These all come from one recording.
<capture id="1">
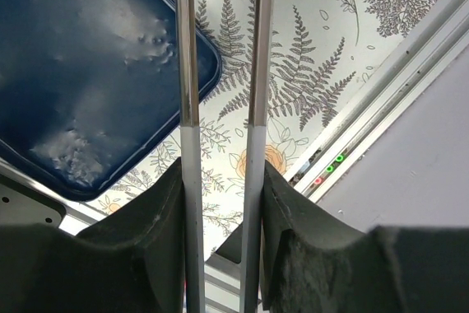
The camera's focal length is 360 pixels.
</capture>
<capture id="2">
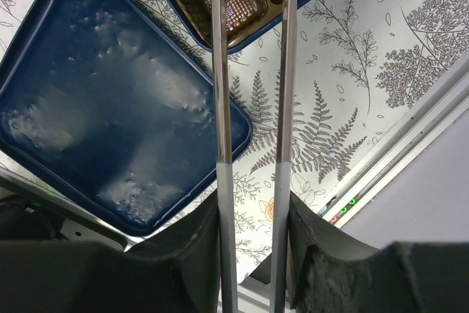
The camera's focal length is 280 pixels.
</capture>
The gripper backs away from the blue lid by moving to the right.
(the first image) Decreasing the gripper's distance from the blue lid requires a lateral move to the left.
